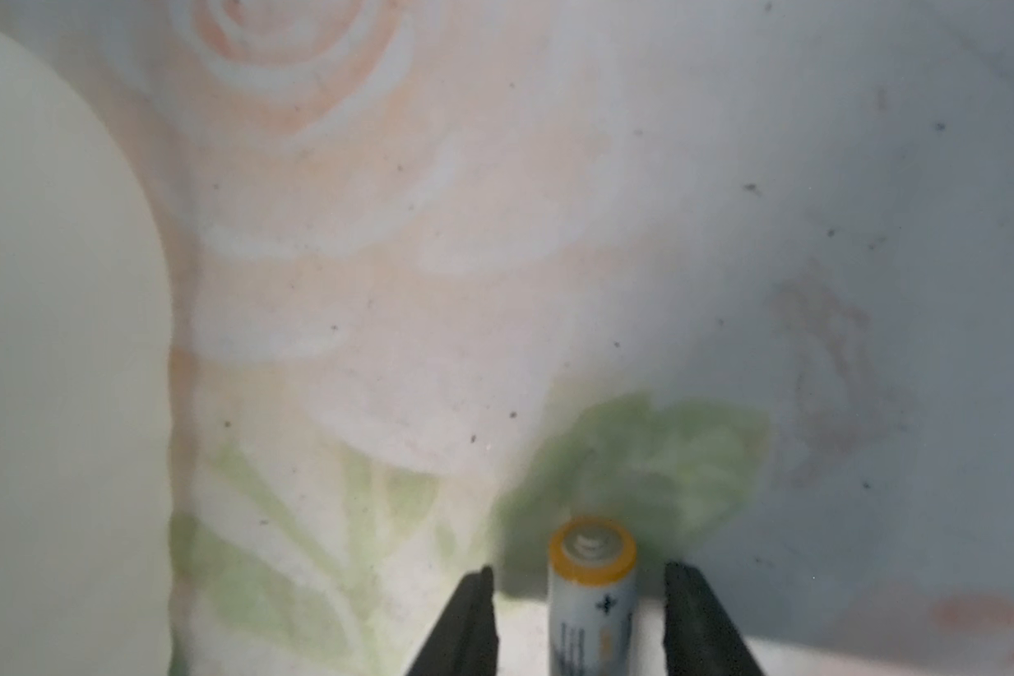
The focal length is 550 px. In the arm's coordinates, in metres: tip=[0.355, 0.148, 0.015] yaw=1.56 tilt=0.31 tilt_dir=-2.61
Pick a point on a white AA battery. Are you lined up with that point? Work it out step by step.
White AA battery: at (588, 548)
Going straight down, the gripper lands at: (565, 588)
Offset right in the picture: about 0.005 m
Offset up in the picture: about 0.009 m
Picture right, in the arm's axes = (cos(yaw), sin(yaw)) = (cos(1.56), sin(1.56)) = (0.011, 1.000)
Picture up, in the arm's axes = (-sin(yaw), cos(yaw)) = (-1.000, 0.011)
Move = offset right * picture right + offset up * picture up = 0.005 * (0.011, 1.000) + 0.009 * (-1.000, 0.011) = (-0.009, 0.005) m
New position = tip + move = (0.355, 0.148) + (-0.009, 0.005) = (0.346, 0.153) m
Length of the move = sqrt((-0.009)^2 + 0.005^2) = 0.010 m
Lined up (within 0.02 m)? 0.010 < 0.02, so yes
